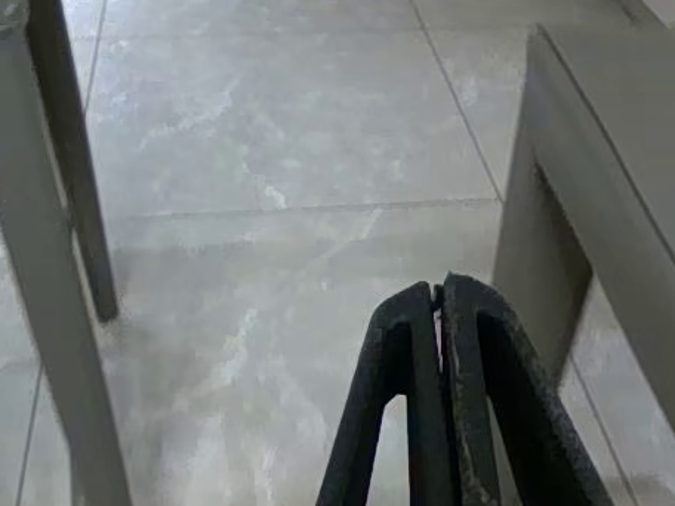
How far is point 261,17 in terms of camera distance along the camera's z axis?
1.844 meters

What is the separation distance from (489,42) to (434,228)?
1.998 feet

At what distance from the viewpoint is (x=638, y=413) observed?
1.012 meters

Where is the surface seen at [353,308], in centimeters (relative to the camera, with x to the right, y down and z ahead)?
(1.9, 6.8, 115.3)

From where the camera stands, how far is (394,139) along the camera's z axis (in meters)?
1.478

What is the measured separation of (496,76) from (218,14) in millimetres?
553

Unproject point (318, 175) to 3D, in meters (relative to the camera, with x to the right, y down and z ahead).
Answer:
(-0.026, -0.109, 1.395)

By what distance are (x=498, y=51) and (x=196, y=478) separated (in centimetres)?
107.4

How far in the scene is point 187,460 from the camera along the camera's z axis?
37.48 inches

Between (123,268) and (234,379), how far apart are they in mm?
255

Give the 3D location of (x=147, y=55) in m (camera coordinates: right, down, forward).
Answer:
(-0.329, -0.340, 1.711)

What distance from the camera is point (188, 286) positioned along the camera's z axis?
1.184 m

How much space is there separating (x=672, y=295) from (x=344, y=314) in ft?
2.845

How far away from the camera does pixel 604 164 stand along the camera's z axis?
1.114 feet

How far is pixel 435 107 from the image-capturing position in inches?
61.73

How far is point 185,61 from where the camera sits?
169.1cm

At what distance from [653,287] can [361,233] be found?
985mm

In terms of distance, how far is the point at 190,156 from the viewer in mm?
1432
